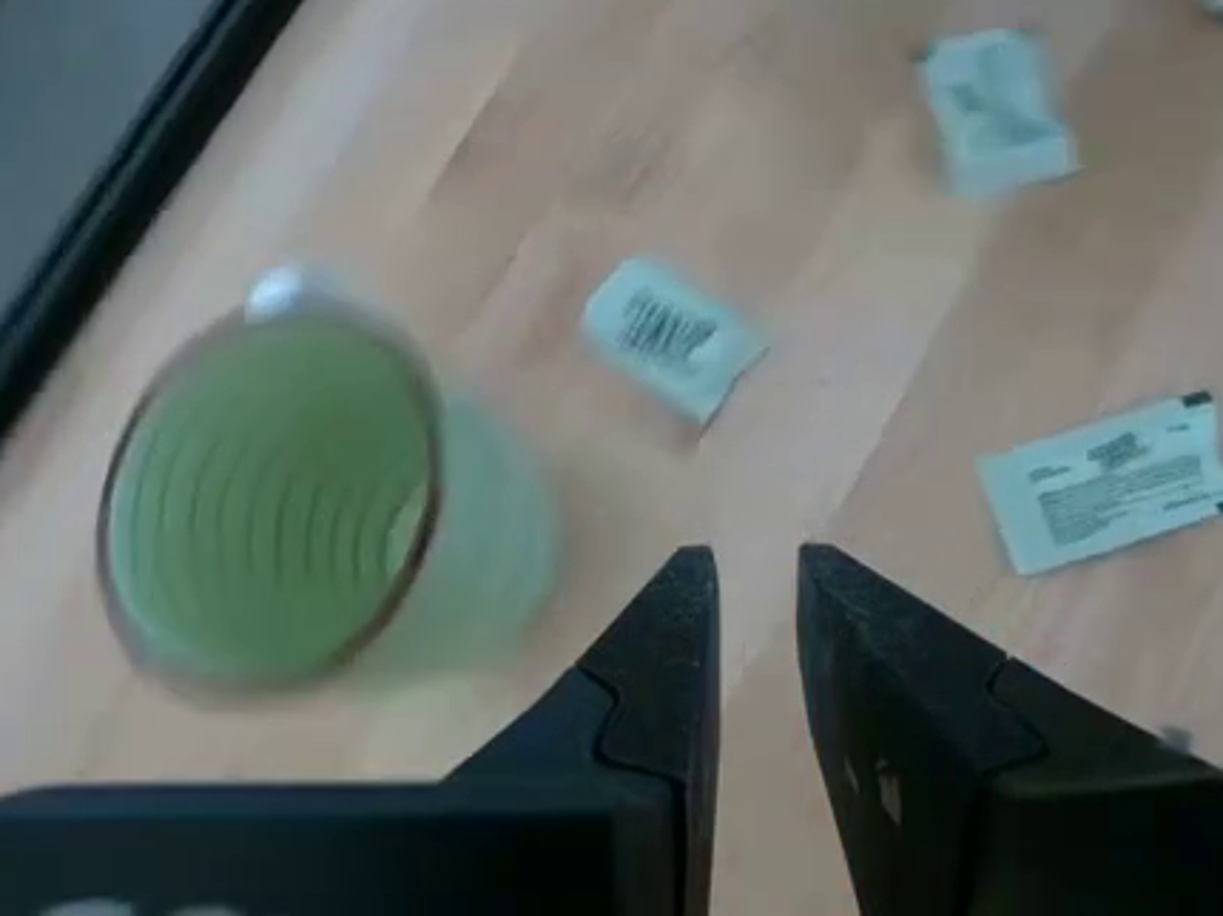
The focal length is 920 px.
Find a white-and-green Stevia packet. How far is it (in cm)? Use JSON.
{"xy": [1119, 479], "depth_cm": 24.4}
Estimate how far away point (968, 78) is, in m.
0.291
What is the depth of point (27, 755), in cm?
31.9
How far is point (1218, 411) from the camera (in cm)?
24.4
